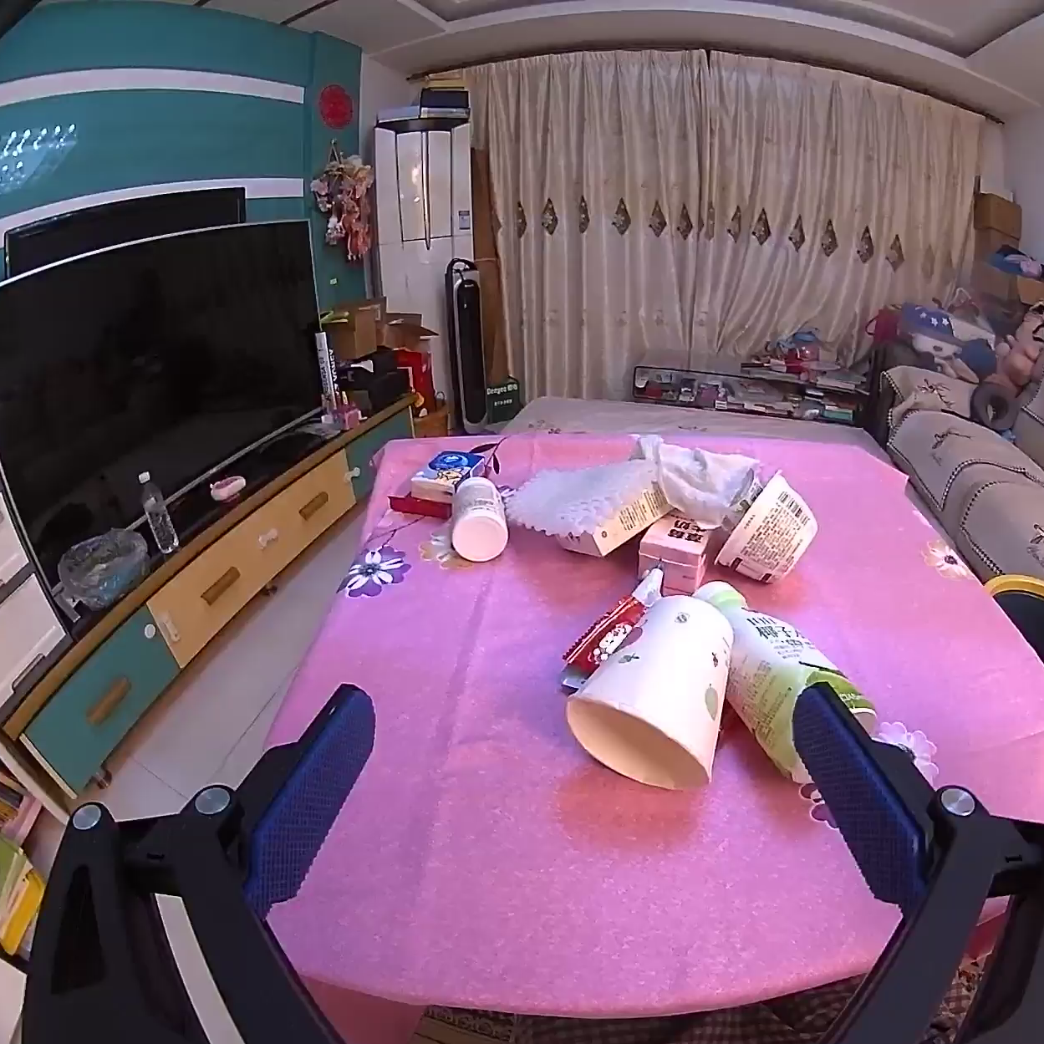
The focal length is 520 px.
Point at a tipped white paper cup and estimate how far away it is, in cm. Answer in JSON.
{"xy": [649, 695], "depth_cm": 22.6}
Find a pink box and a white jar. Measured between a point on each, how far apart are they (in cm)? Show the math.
Pink box: pixel (674, 552), depth: about 38.4 cm
White jar: pixel (479, 519), depth: about 41.5 cm
Offset across the image: about 15.5 cm
Depth offset = 41.5 - 38.4 = 3.1 cm
Distance = sqrt(offset across the image^2 + depth offset^2) = sqrt(15.5^2 + 3.1^2) = 15.8 cm
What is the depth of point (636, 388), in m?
2.622
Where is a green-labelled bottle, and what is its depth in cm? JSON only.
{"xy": [782, 669], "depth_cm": 24.8}
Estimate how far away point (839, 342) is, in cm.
250.7
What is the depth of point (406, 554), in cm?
44.5
